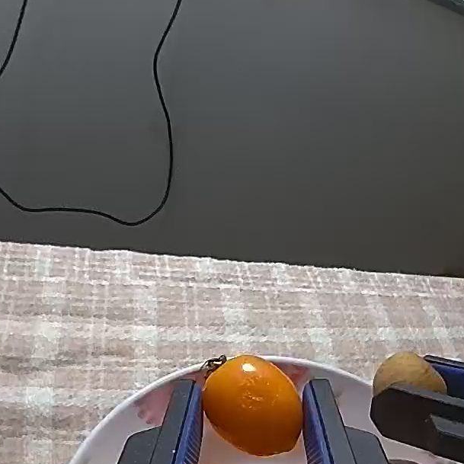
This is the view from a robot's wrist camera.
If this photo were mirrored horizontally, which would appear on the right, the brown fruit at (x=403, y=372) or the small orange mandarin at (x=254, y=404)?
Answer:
the small orange mandarin
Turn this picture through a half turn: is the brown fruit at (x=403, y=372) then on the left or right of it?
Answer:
left
